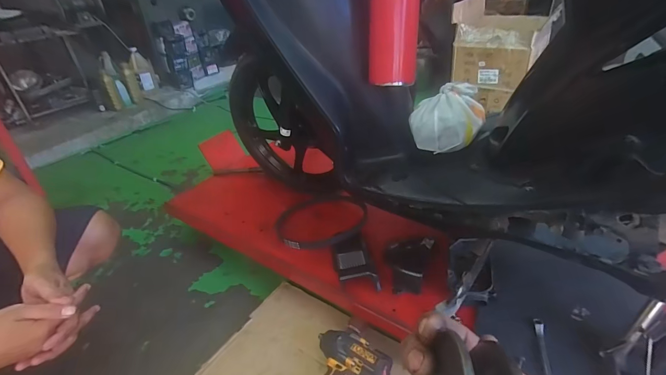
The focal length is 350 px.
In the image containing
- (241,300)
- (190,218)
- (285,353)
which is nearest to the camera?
(285,353)

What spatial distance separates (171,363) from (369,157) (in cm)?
69.7

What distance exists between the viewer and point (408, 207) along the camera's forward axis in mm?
666

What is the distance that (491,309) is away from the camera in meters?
0.716

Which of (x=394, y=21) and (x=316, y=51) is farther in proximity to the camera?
(x=316, y=51)

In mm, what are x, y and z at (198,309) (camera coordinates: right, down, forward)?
(-381, 344, 985)

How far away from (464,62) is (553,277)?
1.616 metres

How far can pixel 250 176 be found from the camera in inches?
49.93

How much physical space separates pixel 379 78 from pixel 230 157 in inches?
35.40

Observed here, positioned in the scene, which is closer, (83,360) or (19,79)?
(83,360)

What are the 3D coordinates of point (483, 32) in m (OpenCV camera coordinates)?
(0.820, -0.845, 1.900)

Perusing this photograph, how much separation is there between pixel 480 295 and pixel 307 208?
1.743 ft

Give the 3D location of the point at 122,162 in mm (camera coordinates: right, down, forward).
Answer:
(-1145, -138, 1902)

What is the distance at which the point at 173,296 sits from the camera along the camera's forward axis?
1.025 metres

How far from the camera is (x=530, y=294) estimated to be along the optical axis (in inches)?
28.29

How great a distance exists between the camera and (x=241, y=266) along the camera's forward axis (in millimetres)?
1154

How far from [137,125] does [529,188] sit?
2377mm

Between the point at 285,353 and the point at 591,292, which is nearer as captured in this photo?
the point at 591,292

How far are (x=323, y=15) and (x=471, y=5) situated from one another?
1.854 meters

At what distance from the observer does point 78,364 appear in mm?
866

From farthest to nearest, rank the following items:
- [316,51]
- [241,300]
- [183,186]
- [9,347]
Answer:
[183,186] > [241,300] > [316,51] > [9,347]

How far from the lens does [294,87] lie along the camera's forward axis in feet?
2.340

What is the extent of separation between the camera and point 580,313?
72.0 cm
